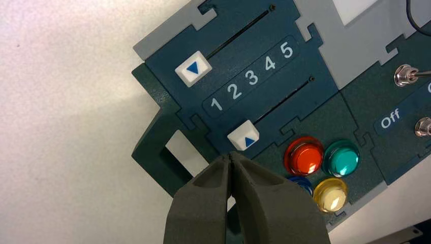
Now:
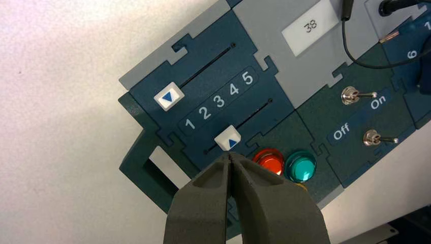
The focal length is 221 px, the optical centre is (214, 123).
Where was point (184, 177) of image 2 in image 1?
[200, 169]
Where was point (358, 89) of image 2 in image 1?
[417, 67]
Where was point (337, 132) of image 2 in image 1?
[386, 120]
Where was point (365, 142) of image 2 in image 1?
[417, 132]
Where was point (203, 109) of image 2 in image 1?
[232, 87]
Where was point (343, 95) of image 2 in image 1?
[397, 75]
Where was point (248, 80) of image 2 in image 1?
[287, 52]
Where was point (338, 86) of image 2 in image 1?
[392, 63]
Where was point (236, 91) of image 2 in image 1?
[272, 65]
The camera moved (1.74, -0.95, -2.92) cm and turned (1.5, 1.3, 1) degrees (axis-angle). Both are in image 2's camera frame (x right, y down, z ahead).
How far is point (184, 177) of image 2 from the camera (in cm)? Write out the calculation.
Same point in image 1: (200, 169)
Lens distortion: small
Without the rotation = (200, 169) rotated by (-1.5, -1.3, -1) degrees = (196, 175)
Disparity in x = 196 − 184 = 12 px
Pixels from centre = 196 − 214 = -18 px
Depth = (focal length × move right − pixels from centre × move ahead) ÷ disparity = (221 × 1.74 − (-18) × (-2.92)) ÷ 12 = (384.54 − 52.56) ÷ 12 = 331.98 ÷ 12 = 27.7 cm
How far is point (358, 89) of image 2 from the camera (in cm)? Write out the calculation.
Same point in image 1: (417, 67)
Lens distortion: small
Without the rotation = (417, 67) rotated by (-1.5, -1.3, -1) degrees = (406, 71)
Disparity in x = 406 − 358 = 48 px
Pixels from centre = 406 − 214 = 192 px
Depth = (focal length × move right − pixels from centre × move ahead) ÷ disparity = (221 × 1.74 − 192 × (-2.92)) ÷ 48 = (384.54 − (-560.64)) ÷ 48 = 945.18 ÷ 48 = 19.7 cm
